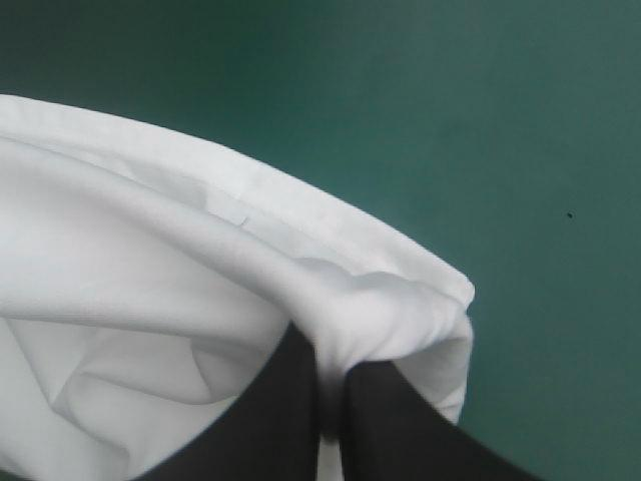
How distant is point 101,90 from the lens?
285mm

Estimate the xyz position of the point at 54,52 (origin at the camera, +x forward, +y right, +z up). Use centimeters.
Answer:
(29.5, -15.6, 9.7)

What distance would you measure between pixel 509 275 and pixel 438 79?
10.6cm

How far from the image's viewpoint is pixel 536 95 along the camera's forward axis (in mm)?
250

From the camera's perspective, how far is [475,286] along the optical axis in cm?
23.5

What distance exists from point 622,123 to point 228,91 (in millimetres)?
201

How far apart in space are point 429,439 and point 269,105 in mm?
223

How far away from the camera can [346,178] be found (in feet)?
0.831

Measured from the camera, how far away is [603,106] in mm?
245

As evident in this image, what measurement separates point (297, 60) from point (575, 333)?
193mm

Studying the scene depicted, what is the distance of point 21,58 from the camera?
297mm

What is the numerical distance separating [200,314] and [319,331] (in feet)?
0.183

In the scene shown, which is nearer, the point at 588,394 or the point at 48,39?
the point at 588,394

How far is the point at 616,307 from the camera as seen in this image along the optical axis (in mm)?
225

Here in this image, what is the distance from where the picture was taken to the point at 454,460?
0.063 metres

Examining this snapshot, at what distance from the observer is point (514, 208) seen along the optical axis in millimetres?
239

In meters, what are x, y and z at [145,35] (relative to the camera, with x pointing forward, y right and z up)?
(0.289, -0.101, 0.105)

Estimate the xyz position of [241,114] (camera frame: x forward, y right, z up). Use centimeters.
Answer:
(26.9, -4.2, 5.6)

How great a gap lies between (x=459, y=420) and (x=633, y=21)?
21.5cm
